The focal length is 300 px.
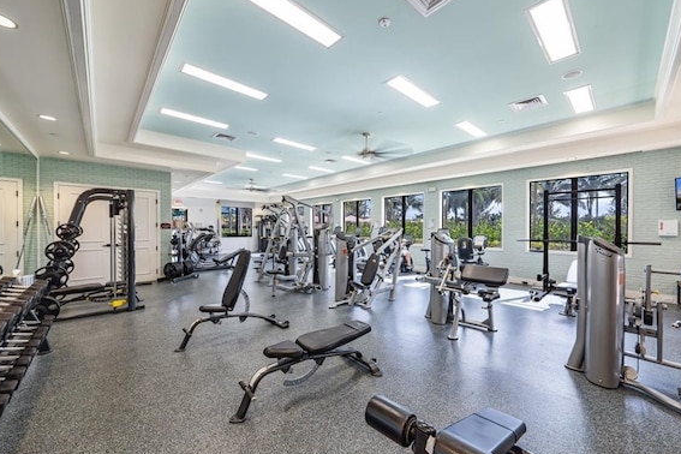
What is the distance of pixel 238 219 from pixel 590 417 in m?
14.9

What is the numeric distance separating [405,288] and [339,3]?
5.28 meters

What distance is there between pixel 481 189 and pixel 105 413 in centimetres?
810

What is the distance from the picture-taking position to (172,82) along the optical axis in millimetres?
4131

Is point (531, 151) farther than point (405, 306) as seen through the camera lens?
Yes

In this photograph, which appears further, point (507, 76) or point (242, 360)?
point (507, 76)

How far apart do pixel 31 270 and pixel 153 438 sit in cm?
637

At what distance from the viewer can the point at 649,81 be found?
3931mm

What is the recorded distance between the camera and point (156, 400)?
225cm

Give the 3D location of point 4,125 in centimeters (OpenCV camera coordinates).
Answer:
(-466, -140, 435)

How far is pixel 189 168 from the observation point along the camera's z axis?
24.1ft

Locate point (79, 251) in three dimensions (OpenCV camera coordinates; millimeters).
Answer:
(-5441, 527, 6460)

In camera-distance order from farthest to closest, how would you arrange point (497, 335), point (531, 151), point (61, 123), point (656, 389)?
point (531, 151) > point (61, 123) > point (497, 335) > point (656, 389)

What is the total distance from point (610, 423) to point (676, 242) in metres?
4.96

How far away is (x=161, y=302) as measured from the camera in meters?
5.34

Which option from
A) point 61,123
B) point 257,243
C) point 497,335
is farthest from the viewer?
point 257,243

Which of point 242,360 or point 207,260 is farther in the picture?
point 207,260

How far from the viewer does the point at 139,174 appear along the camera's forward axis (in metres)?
7.28

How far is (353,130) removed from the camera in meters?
6.03

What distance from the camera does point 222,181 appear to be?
12.3 metres

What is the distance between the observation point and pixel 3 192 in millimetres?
5429

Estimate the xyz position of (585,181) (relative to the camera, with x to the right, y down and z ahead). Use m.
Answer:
(5.08, -0.92, 6.17)

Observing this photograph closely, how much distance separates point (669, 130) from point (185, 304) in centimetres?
837
